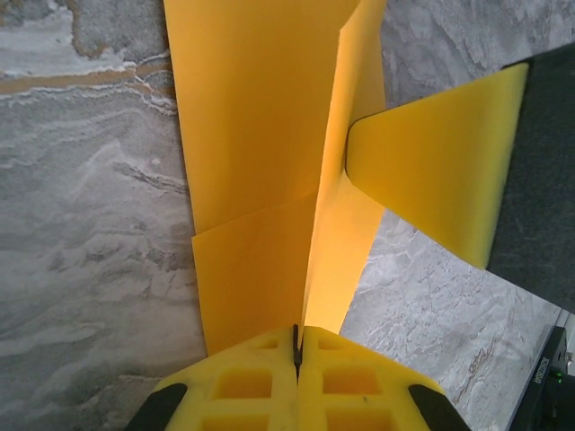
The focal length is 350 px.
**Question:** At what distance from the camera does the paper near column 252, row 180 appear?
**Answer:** 9.2cm

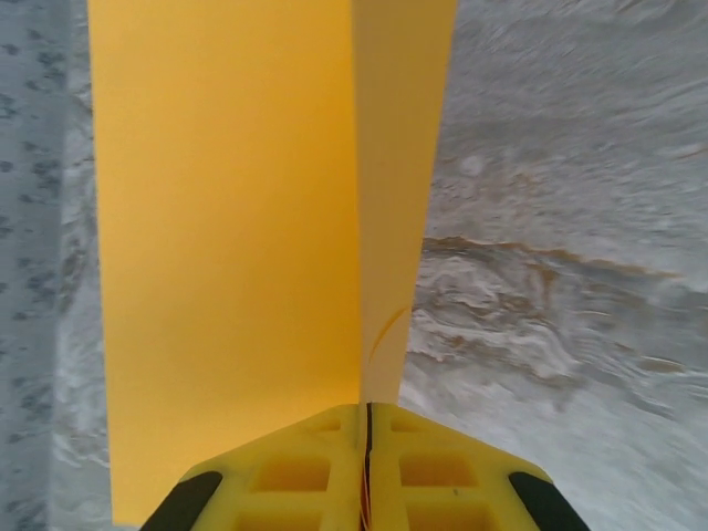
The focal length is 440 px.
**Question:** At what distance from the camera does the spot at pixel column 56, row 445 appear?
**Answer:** 36.4cm

